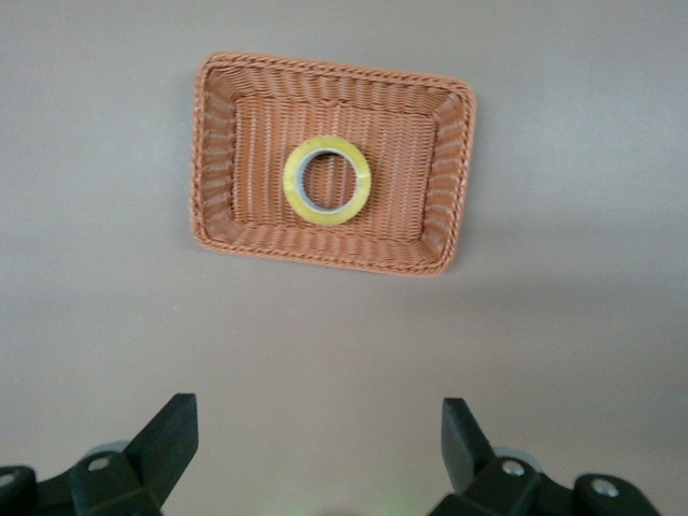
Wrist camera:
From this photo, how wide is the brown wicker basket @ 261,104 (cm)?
24.5 centimeters

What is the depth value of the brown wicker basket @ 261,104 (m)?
0.564 meters

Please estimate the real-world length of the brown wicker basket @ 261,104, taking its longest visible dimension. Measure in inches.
13.6 inches

